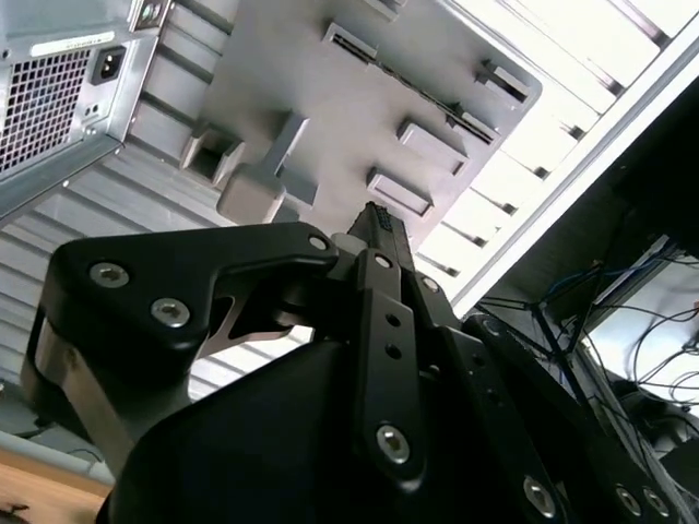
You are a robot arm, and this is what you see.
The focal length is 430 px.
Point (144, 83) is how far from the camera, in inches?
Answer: 13.2 in
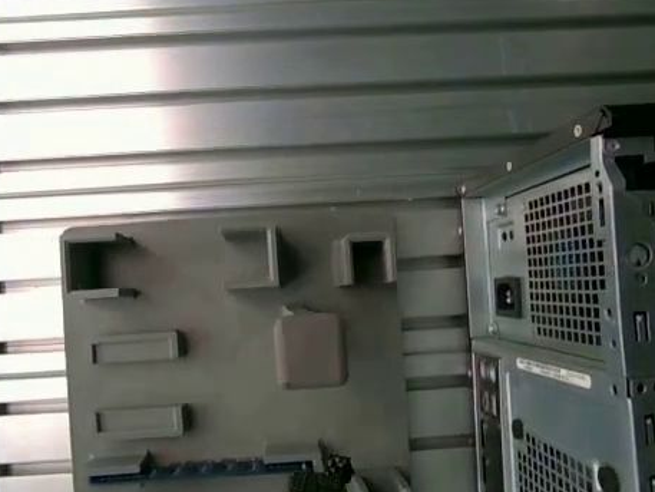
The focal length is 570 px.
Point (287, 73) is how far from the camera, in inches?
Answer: 15.1 in
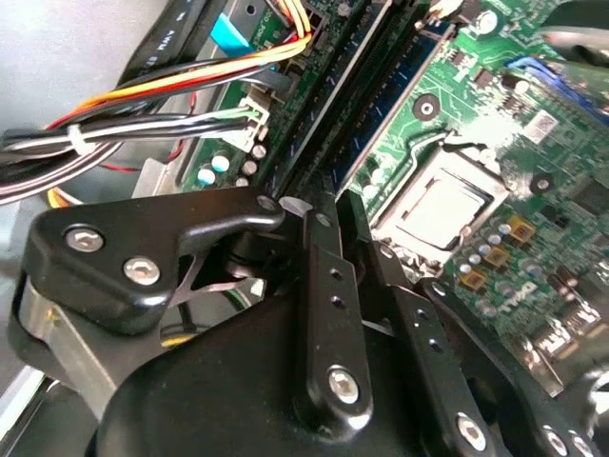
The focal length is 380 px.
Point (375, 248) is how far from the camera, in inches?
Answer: 5.0 in
